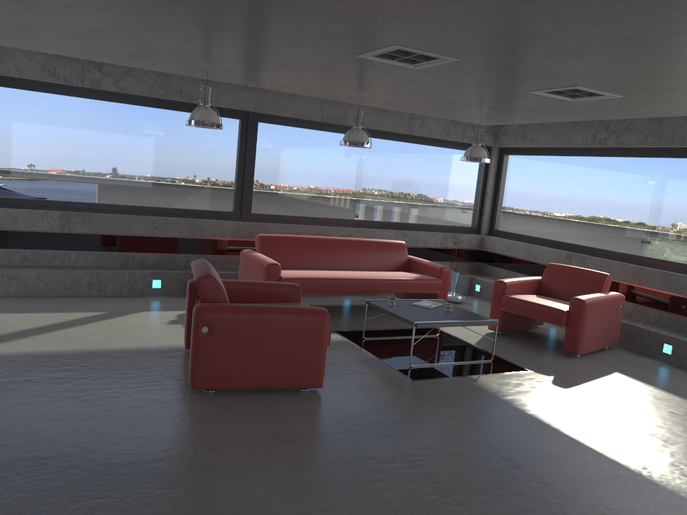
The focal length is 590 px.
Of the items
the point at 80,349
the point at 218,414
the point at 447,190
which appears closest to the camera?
the point at 218,414

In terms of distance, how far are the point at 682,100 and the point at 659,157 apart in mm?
2597

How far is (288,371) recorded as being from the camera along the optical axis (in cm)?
459

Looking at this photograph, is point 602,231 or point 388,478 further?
point 602,231

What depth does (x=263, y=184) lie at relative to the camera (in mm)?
8393

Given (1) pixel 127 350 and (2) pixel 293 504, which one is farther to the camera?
(1) pixel 127 350

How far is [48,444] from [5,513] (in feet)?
2.33

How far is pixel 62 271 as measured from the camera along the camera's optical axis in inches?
274

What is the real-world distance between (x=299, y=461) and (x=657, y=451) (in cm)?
258

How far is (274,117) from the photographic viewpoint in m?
8.23

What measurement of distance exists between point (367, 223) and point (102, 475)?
21.2 ft

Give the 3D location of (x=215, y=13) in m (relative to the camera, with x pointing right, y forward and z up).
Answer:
(-0.80, 3.72, 1.53)

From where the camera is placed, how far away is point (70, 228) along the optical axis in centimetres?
722

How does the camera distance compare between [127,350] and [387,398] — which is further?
[127,350]

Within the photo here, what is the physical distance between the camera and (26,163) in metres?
7.03

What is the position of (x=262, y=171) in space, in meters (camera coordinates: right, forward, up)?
(-1.13, 8.35, 1.21)

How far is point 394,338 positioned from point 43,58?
511 cm

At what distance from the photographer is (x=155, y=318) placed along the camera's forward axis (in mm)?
6416

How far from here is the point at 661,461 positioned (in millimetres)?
4081

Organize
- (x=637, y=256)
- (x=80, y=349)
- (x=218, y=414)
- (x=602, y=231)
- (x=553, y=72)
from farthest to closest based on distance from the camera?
1. (x=602, y=231)
2. (x=637, y=256)
3. (x=80, y=349)
4. (x=553, y=72)
5. (x=218, y=414)

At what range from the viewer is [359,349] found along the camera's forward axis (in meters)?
6.02

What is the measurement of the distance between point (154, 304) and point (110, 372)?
2.38 meters

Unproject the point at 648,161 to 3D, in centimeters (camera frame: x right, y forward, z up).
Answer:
(391, 763, 123)
